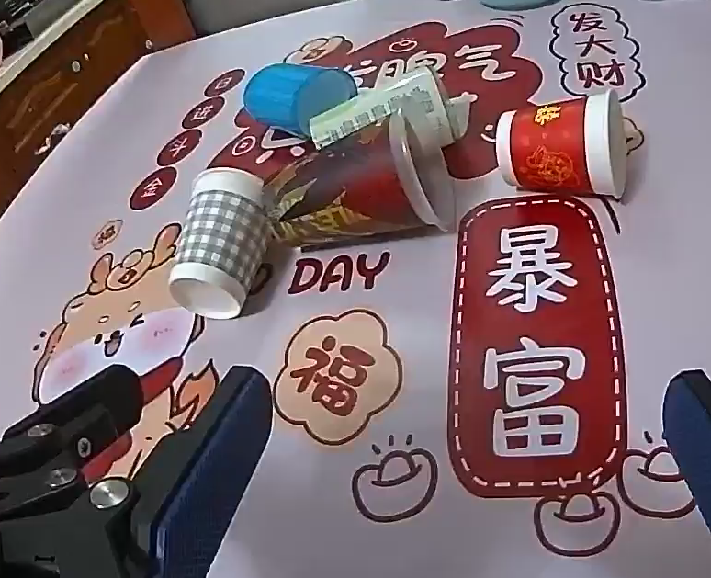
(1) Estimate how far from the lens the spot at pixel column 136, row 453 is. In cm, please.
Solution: Somewhere near 34.4 cm.
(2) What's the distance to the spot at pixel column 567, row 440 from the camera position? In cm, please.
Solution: The spot at pixel column 567, row 440 sits about 25.9 cm away.
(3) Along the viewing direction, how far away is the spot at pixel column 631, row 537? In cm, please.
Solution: 21.7 cm.
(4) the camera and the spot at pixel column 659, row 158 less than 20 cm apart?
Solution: nope
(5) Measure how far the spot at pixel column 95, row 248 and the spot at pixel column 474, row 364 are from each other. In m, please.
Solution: That's roughly 0.397 m.
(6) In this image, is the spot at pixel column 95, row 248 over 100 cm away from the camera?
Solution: nope
